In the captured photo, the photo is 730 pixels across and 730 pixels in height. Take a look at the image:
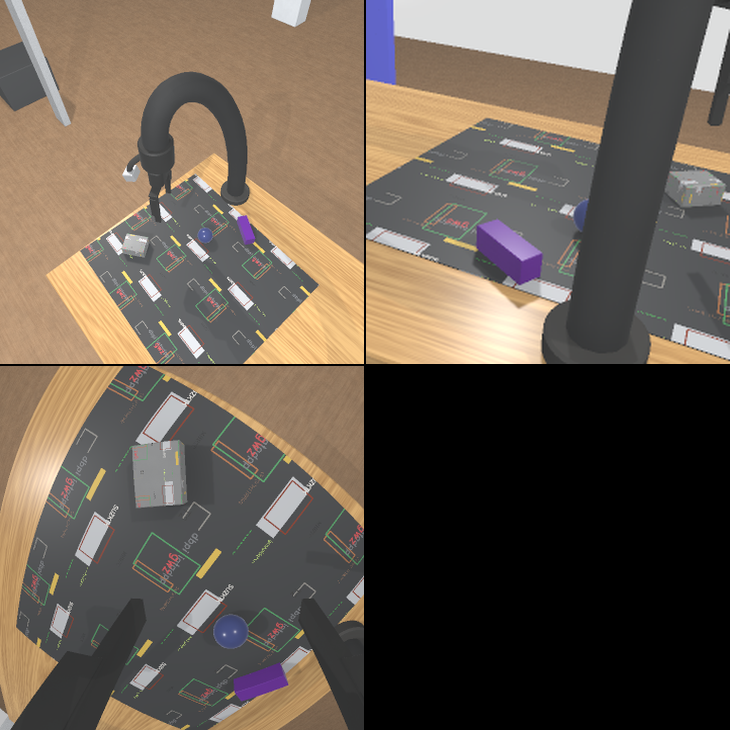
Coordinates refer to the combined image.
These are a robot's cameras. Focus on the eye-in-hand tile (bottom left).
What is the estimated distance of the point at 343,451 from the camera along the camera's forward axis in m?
0.860

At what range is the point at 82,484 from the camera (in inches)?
10.35

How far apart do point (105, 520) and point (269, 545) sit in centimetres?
19.6

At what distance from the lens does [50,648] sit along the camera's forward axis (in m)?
0.361

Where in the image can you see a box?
(160,474)

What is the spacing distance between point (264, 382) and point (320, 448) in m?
0.417

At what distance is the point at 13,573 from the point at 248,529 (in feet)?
1.252

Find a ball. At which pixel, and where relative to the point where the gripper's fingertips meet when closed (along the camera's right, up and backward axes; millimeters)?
(230,631), offset (33, -61, -128)

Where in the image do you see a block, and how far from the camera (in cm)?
(260, 682), 27.8 cm

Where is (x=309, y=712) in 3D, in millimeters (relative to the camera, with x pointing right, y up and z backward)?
(998, -1405, -1376)

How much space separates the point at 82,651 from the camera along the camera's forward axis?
1.130ft

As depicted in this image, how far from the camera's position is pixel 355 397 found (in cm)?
75.7

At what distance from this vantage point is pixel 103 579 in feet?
0.965

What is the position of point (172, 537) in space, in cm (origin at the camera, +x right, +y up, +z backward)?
(-1.1, 1.2, -26.3)

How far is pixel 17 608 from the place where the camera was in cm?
35.0

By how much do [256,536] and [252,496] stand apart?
0.045m

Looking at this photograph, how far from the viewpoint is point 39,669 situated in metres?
0.395
